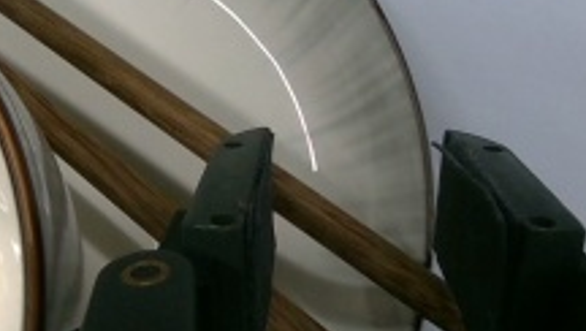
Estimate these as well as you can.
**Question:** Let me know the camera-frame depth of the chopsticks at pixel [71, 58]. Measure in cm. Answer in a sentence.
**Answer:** From the lens, the chopsticks at pixel [71, 58] are about 13.9 centimetres away.

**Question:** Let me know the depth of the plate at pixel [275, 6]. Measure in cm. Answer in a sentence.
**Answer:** From the lens, the plate at pixel [275, 6] is about 13.7 centimetres away.

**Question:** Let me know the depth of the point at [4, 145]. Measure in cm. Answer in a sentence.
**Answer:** From the lens, the point at [4, 145] is about 7.3 centimetres away.

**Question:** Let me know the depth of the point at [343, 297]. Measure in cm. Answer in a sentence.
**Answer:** From the lens, the point at [343, 297] is about 13.1 centimetres away.

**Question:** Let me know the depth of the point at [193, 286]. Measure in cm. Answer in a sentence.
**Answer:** From the lens, the point at [193, 286] is about 6.8 centimetres away.

